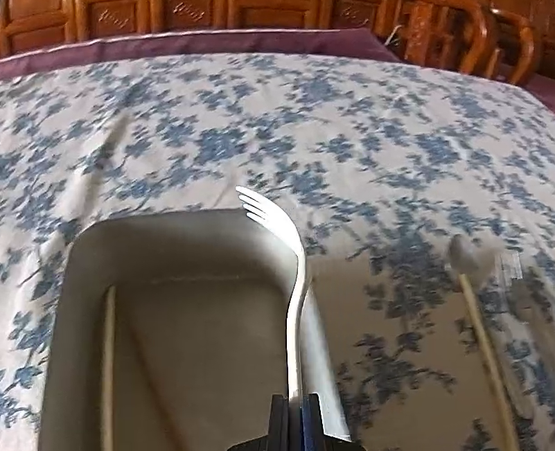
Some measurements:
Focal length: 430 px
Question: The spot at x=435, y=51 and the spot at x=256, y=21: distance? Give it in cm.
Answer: 52.9 centimetres

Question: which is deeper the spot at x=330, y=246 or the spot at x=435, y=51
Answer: the spot at x=435, y=51

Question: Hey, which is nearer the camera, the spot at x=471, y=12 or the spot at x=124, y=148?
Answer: the spot at x=124, y=148

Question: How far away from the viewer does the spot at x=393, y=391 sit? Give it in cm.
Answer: 21.7 centimetres

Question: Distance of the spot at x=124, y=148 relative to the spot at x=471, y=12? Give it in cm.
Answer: 73.8 centimetres

